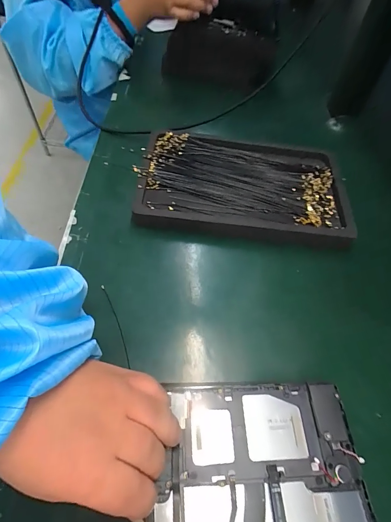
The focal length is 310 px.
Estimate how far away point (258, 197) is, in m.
0.360
